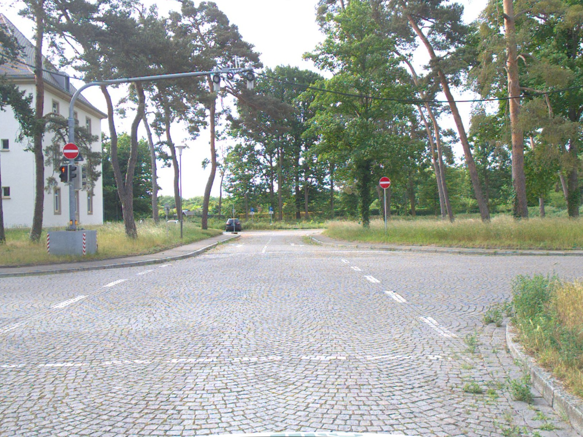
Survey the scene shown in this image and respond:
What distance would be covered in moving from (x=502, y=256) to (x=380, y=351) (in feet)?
52.2

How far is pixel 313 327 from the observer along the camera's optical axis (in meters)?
8.03

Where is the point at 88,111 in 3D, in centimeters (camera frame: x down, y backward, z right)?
(-993, -5724, -1986)

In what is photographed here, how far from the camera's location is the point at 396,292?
37.9 feet

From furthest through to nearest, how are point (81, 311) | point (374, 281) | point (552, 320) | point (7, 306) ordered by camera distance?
point (374, 281), point (7, 306), point (81, 311), point (552, 320)

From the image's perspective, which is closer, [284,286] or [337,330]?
[337,330]

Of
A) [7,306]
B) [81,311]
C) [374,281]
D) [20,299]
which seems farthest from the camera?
[374,281]

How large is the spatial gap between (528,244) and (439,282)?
513 inches

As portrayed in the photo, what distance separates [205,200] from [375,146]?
75.6 ft

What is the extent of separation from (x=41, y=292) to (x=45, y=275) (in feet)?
17.7

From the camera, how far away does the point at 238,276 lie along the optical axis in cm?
1500

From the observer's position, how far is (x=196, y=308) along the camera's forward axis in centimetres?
997

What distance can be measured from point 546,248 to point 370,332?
1853 cm

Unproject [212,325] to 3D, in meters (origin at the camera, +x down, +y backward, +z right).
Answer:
(1.44, -8.31, -1.12)

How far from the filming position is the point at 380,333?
24.9 ft

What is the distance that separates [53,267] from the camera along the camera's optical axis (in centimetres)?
1981

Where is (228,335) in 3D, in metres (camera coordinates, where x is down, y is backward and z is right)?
(1.43, -7.54, -0.81)

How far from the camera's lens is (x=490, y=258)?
20.0 meters

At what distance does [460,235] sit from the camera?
88.3ft

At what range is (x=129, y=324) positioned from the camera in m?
8.54

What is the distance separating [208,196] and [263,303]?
1676 inches

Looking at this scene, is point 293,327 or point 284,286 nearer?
point 293,327

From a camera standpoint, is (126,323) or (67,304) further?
(67,304)
